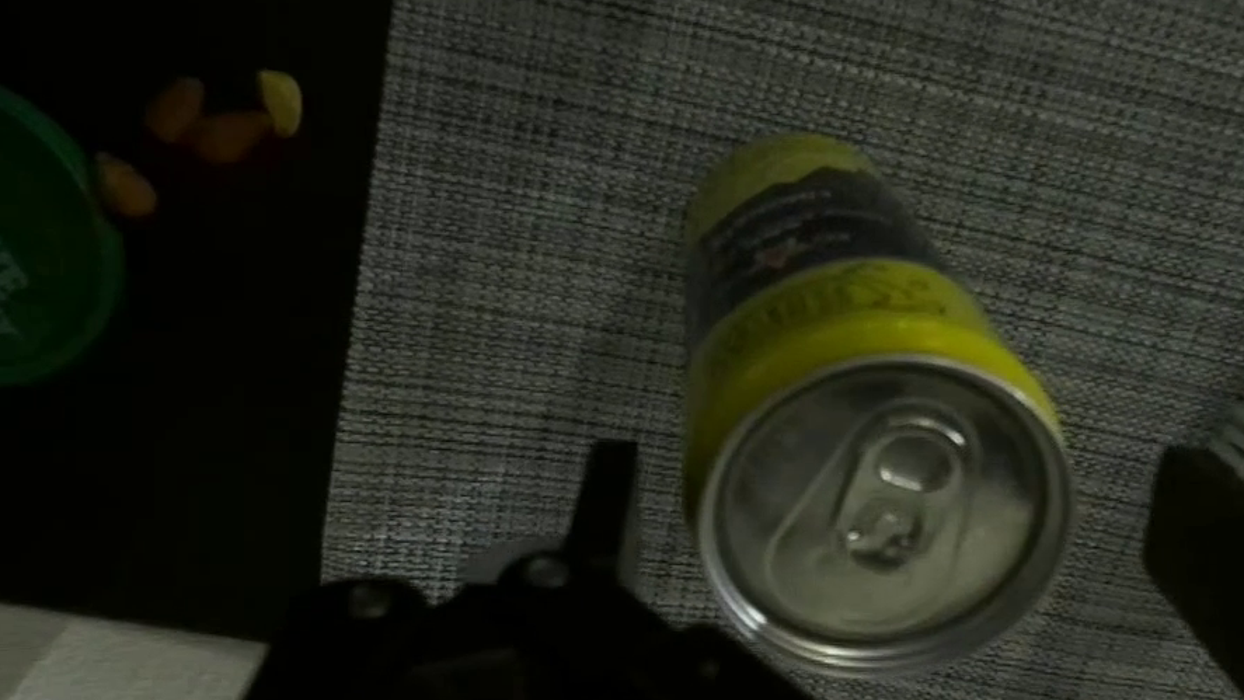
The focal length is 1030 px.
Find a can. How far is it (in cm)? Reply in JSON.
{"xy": [826, 291], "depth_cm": 15.6}
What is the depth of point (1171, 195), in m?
0.272
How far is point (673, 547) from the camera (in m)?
0.314
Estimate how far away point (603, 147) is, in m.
0.265
